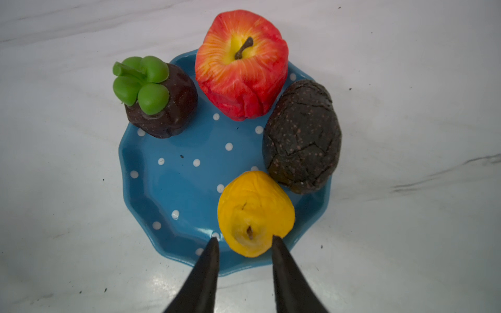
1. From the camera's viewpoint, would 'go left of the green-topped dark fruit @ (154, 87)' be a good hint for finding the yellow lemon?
No.
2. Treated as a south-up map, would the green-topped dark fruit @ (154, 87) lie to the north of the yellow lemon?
No.
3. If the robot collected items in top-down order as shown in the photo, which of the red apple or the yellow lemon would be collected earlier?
The red apple.
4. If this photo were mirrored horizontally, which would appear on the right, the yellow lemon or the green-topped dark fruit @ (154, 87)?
The green-topped dark fruit.
